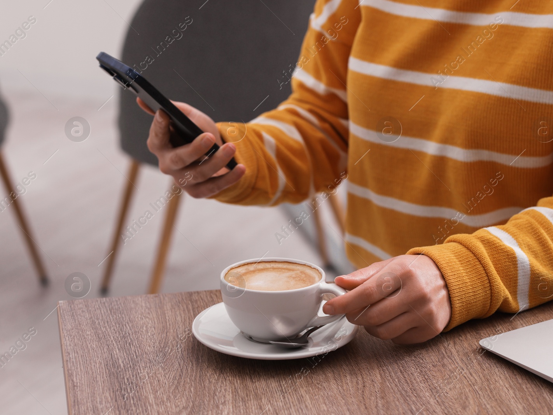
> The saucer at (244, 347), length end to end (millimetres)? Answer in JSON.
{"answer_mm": 130}
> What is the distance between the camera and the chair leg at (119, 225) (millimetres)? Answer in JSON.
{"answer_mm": 1741}
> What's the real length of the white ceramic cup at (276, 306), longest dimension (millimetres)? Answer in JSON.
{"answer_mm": 99}
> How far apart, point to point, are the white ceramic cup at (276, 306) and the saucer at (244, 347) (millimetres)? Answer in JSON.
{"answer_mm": 43}
